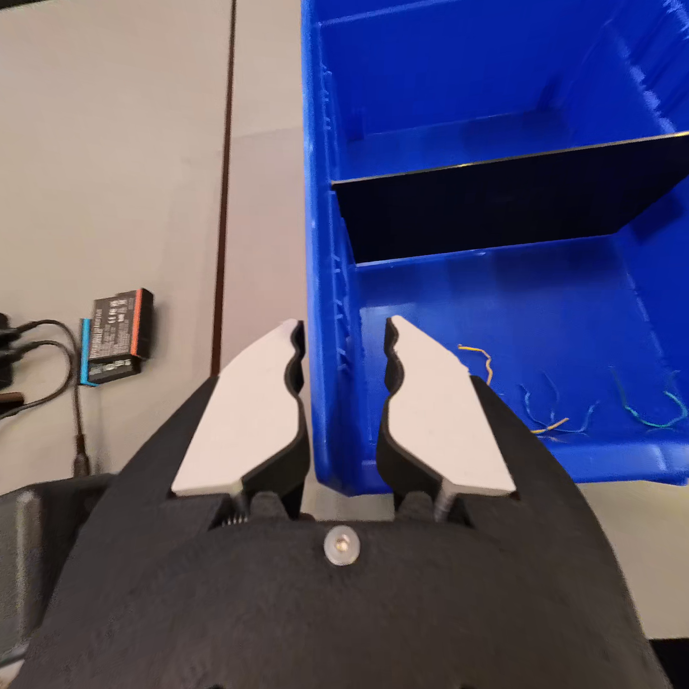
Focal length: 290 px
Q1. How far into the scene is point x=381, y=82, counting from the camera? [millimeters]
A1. ~218mm.

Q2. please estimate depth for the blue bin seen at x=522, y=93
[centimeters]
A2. ~23.0cm.

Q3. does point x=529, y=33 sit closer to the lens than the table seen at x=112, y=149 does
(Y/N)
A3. Y.

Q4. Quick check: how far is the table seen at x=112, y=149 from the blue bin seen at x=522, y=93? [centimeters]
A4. ~39.1cm.

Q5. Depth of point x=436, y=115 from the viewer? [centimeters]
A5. ~24.2cm.

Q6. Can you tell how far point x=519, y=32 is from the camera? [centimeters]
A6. ~19.7cm.

